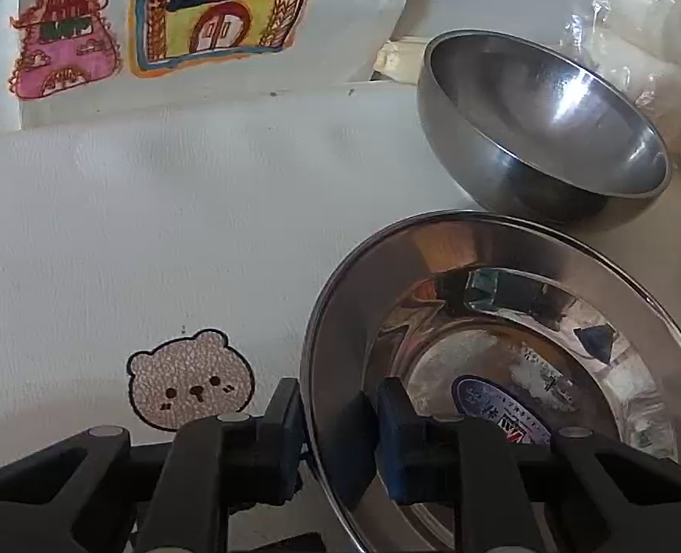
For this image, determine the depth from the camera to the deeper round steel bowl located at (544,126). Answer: The depth is 0.273m.
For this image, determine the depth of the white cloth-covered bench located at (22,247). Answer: The depth is 0.188m.
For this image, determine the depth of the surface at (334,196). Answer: The depth is 0.243m.
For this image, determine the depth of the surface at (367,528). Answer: The depth is 0.128m.
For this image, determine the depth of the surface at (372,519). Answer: The depth is 0.131m.
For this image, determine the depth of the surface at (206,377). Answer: The depth is 0.177m.
